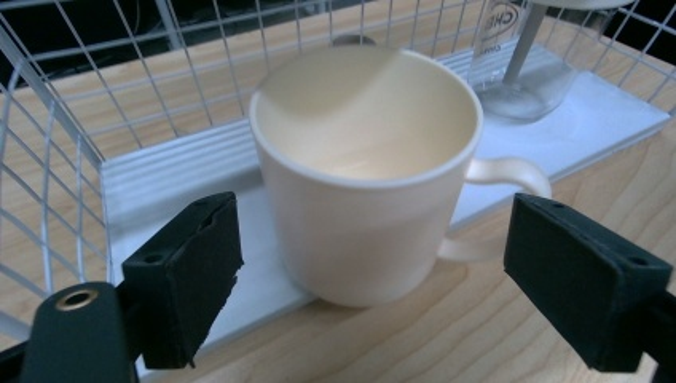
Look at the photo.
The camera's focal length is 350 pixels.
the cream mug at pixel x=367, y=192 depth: 101 millimetres
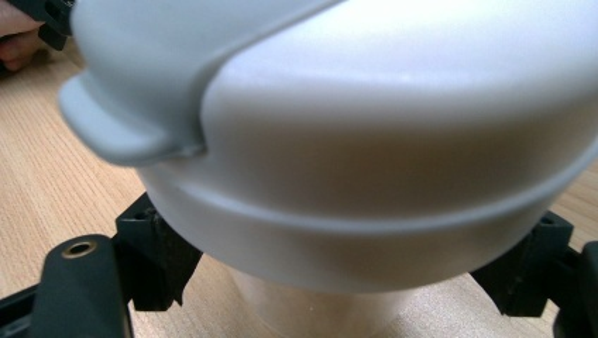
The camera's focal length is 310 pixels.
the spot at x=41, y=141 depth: 196 millimetres
